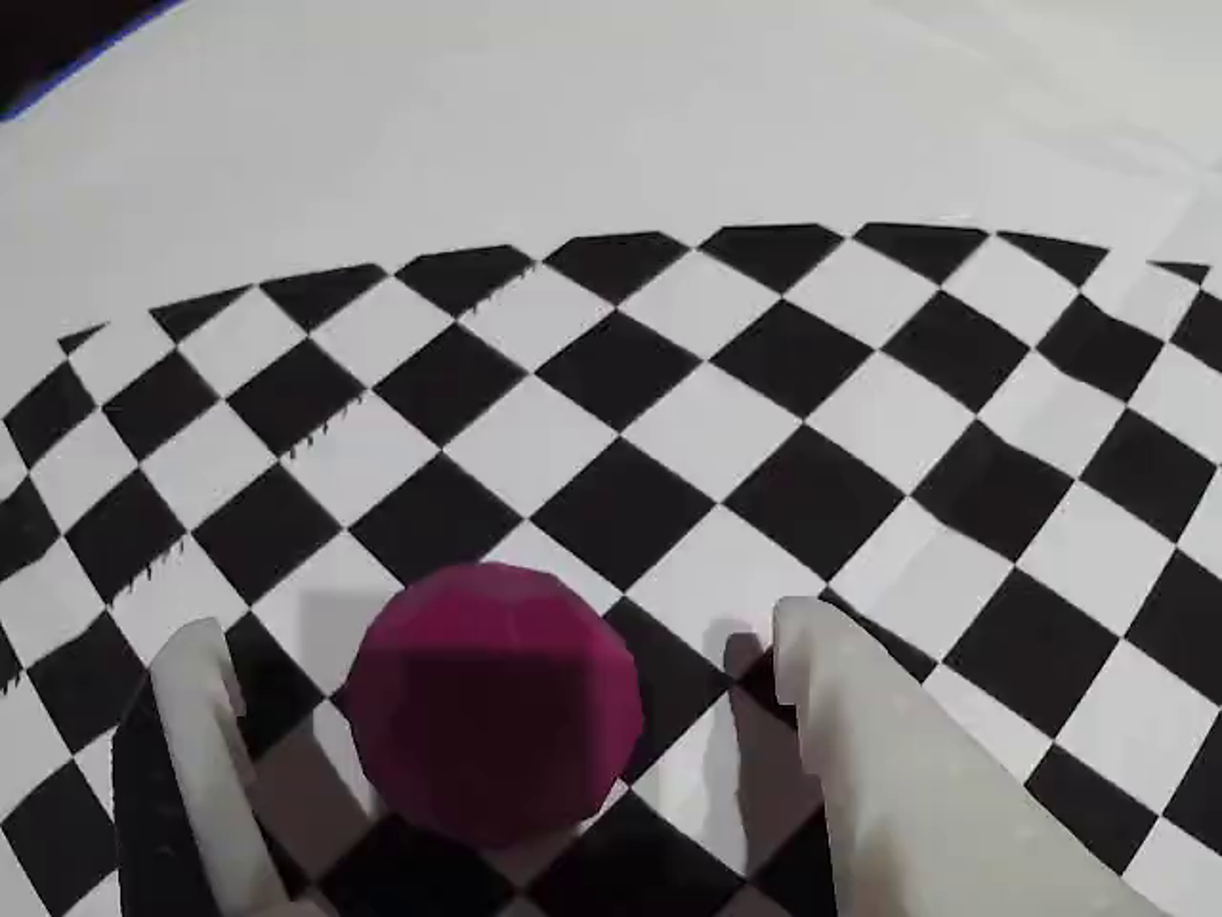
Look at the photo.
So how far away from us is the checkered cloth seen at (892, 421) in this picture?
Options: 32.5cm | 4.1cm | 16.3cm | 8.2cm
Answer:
16.3cm
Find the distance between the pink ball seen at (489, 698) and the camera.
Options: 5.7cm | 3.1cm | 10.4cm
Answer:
10.4cm
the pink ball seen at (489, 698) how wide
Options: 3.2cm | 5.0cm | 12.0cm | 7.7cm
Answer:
3.2cm
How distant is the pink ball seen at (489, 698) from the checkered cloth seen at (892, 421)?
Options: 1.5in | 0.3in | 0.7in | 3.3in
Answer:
3.3in
